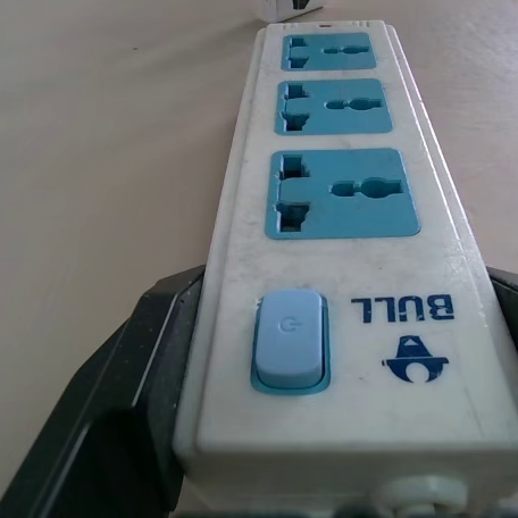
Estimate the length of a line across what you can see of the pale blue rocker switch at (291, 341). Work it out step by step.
Physical span ≈ 1.2 cm
Edges: (253, 341), (328, 341)
Apparent span = 328 - 253 = 75 px
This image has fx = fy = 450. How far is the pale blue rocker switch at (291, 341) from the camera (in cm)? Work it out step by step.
Distance from the camera = focal length * physical span / apparent span = 450 * 1.2 / 75 = 7.2 cm
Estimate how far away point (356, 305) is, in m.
0.080
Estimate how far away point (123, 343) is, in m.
0.070
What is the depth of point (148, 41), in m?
0.256
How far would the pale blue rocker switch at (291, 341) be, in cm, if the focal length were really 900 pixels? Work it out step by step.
Distance from the camera = focal length * physical span / apparent span = 900 * 1.2 / 75 = 14.4 cm
